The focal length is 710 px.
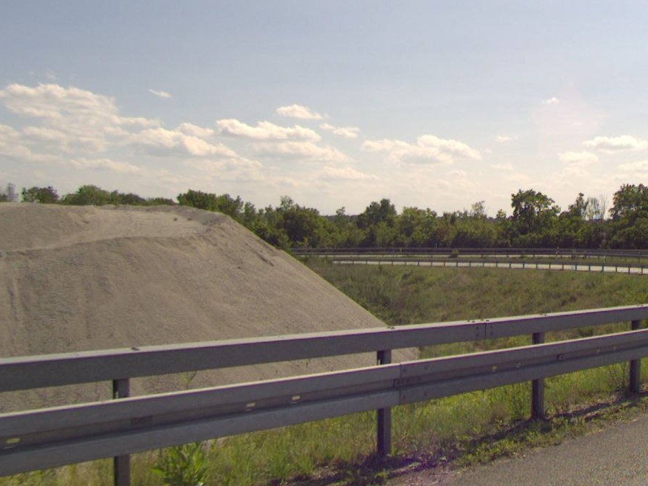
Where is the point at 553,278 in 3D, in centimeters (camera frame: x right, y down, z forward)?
(1901, 282, 5709)

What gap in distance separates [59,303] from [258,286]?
10249mm

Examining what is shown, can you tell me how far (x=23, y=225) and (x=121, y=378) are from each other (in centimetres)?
1746

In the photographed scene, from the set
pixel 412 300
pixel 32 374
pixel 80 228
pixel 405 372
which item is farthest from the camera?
pixel 412 300

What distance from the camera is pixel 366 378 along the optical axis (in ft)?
123

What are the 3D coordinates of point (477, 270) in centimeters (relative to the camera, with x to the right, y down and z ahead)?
(1507, 260, 6862)

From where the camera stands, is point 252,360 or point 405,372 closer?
point 252,360

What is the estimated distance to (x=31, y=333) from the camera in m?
32.2

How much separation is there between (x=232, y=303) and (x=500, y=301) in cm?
2921

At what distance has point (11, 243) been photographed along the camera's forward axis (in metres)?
42.8

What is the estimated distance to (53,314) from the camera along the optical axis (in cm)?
3314

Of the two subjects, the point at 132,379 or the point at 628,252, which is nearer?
the point at 132,379

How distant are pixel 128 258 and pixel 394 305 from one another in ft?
110

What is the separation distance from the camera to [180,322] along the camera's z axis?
34.2 m

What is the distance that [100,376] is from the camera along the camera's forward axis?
30.6 meters

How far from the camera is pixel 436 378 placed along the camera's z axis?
35547 mm

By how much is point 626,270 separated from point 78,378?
43243 mm

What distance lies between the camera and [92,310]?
3359cm

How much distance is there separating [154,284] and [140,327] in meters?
3.16

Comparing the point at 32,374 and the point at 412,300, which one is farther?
the point at 412,300

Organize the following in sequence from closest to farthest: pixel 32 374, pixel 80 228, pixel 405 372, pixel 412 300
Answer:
pixel 32 374
pixel 405 372
pixel 80 228
pixel 412 300

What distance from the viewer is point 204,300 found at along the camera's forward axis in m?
36.2

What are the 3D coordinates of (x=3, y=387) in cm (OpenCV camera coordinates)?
(-1205, 532, 2983)
